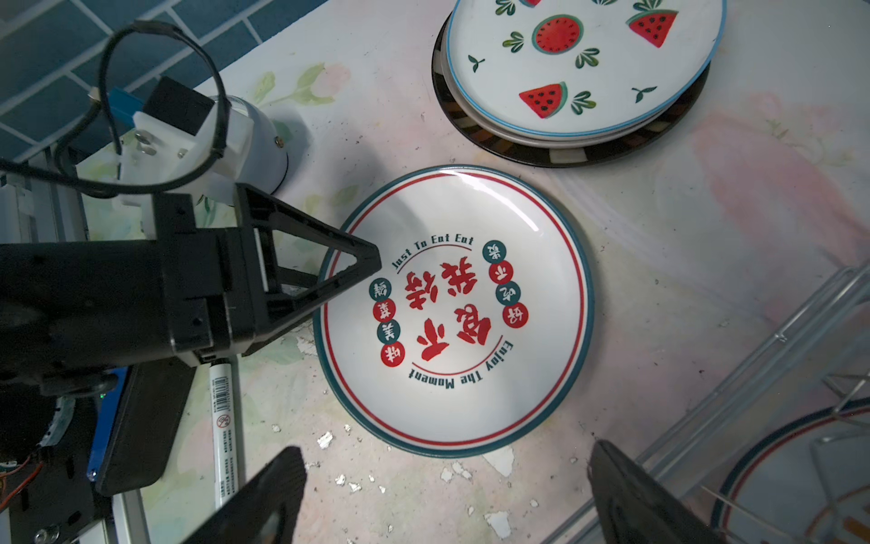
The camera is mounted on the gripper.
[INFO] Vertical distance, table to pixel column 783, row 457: 0.022 m
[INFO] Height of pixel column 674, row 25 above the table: 0.038 m
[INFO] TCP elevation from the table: 0.129 m
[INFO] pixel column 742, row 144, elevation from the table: 0.000 m
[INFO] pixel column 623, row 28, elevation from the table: 0.035 m
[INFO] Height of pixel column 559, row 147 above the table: 0.032 m
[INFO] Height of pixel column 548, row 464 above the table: 0.000 m
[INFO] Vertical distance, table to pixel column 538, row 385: 0.021 m
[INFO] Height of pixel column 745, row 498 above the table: 0.023 m
